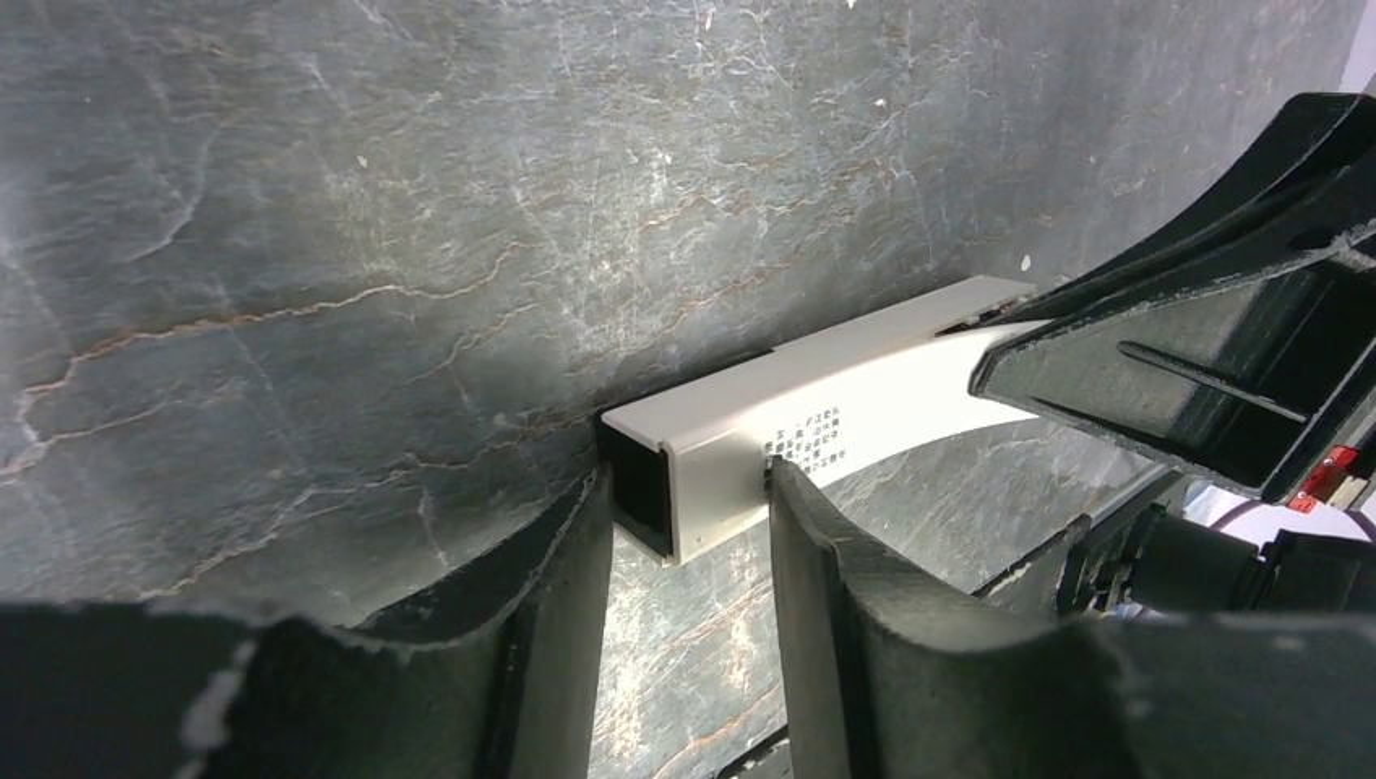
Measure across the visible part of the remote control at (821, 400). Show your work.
True span: about 3.5 cm
Edge pixels: (799, 339), (848, 473)
Apparent span = sqrt((848 - 799)^2 + (473 - 339)^2) = 143 px
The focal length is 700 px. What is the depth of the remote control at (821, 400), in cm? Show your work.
Distance from the camera = focal length * true span / apparent span = 700 * 3.5 / 143 = 17.1 cm
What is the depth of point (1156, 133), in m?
0.308
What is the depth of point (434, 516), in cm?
12.9
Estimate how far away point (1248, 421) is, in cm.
18.3
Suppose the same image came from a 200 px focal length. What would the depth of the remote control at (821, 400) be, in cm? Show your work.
Distance from the camera = focal length * true span / apparent span = 200 * 3.5 / 143 = 4.9 cm
